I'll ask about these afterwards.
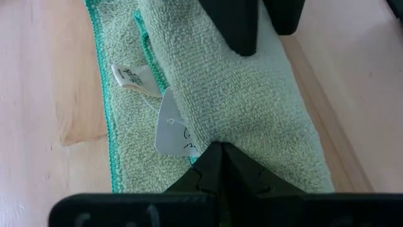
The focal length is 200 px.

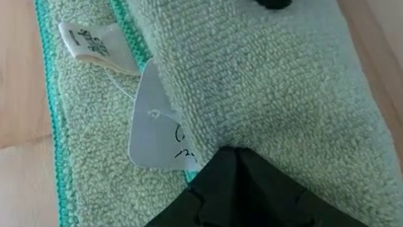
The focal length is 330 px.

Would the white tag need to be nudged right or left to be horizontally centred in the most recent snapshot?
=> Right.
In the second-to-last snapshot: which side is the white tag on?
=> Left.
